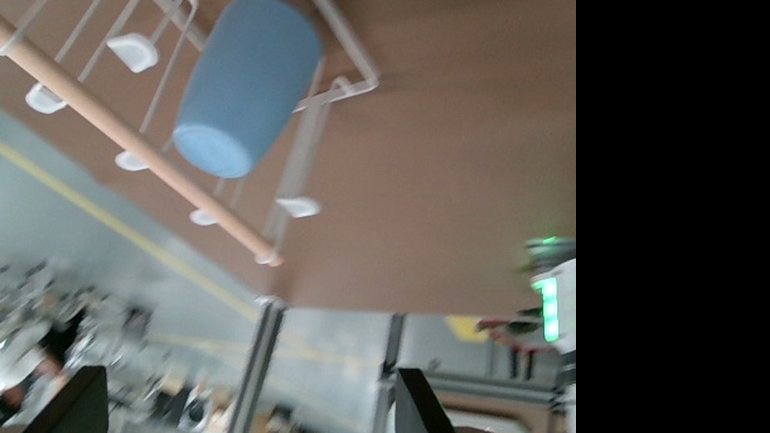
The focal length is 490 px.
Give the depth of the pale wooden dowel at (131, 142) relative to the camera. about 28.7 cm
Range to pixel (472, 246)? about 63.0 cm
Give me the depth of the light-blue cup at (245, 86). about 28.8 cm
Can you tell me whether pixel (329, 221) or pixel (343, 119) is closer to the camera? pixel (343, 119)
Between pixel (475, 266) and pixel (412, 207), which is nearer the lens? pixel (412, 207)
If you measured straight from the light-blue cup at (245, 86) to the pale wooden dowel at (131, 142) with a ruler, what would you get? about 7.5 cm
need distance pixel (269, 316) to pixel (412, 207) about 54.3 cm
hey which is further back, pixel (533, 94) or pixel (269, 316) pixel (269, 316)
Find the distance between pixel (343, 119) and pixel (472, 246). about 27.1 cm
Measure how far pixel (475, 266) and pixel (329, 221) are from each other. about 21.1 cm
